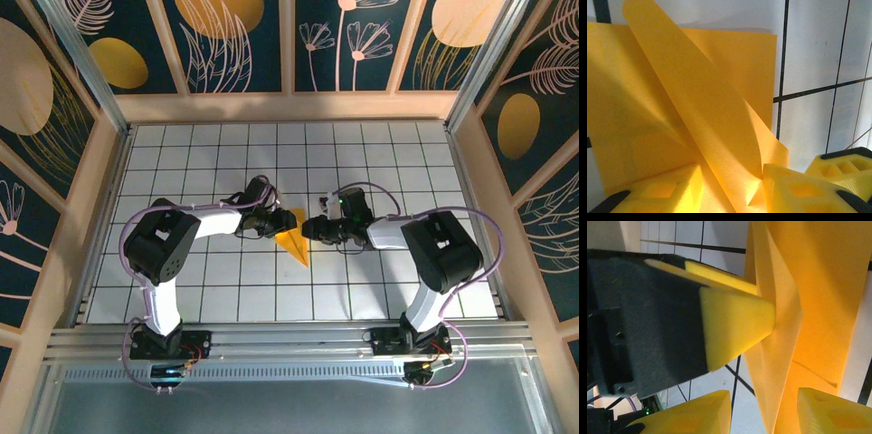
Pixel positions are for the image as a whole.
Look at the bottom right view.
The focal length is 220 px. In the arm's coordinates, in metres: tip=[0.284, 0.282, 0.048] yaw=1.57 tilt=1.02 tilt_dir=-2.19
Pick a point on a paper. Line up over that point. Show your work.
Paper: pixel (829, 269)
Spot straight below the gripper: (817, 386)
Offset right in the picture ≈ 0.013 m
Offset up in the picture ≈ 0.059 m
Picture right, in the arm's axes = (cos(yaw), sin(yaw)) = (cos(1.57), sin(1.57)) = (0.001, 1.000)
Picture up, in the arm's axes = (-sin(yaw), cos(yaw)) = (-1.000, 0.001)
Move = offset right × picture right + offset up × picture up = 0.013 × (0.001, 1.000) + 0.059 × (-1.000, 0.001) = (-0.059, 0.013) m
New position = tip + move = (0.284, 0.282) + (-0.059, 0.013) = (0.225, 0.295) m
Distance to move = √((-0.059)² + 0.013²) = 0.060 m
Lined up to begin with (within 0.02 m)? 0.060 ≥ 0.02, so no
